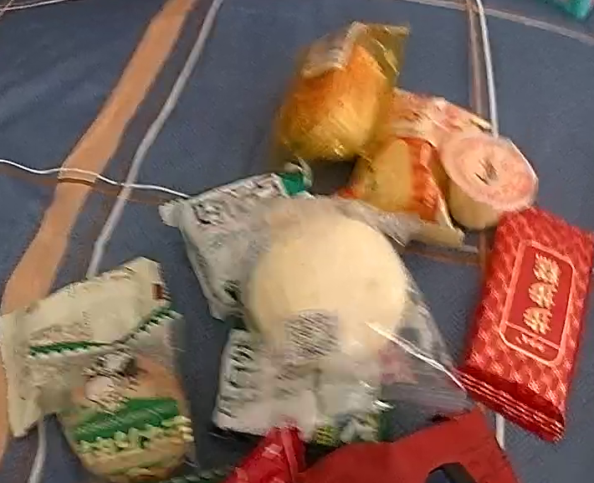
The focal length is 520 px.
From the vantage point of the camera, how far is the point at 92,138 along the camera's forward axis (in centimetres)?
29.2

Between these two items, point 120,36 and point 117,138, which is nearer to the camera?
point 117,138

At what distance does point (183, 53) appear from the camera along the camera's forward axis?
336 millimetres

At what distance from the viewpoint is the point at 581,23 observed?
14.58 inches

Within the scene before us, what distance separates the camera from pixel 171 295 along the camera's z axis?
23.1 centimetres

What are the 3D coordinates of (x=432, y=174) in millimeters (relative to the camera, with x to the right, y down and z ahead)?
(62, -31, 228)

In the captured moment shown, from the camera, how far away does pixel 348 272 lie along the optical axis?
0.558 feet

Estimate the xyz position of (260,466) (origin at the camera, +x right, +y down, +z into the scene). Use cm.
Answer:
(-1.1, 7.5, 16.0)

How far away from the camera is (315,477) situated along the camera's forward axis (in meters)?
0.155

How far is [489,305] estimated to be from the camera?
0.217m

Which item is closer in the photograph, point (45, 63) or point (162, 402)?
point (162, 402)

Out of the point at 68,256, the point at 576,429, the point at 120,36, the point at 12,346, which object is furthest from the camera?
the point at 120,36

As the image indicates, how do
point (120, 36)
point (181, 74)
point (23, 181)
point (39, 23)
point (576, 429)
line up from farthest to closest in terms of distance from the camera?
point (39, 23) → point (120, 36) → point (181, 74) → point (23, 181) → point (576, 429)

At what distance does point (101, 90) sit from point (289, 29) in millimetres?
137

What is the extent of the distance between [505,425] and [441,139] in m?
0.133

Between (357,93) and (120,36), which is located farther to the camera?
(120,36)

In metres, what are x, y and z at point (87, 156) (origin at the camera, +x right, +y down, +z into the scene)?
(-0.121, -0.053, 0.283)

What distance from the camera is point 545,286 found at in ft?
0.736

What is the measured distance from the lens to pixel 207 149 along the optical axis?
0.283 metres

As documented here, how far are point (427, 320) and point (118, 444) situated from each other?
0.122 m

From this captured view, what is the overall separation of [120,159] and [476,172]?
0.191m

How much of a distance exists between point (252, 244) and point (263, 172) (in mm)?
65

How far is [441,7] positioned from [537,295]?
0.251 meters
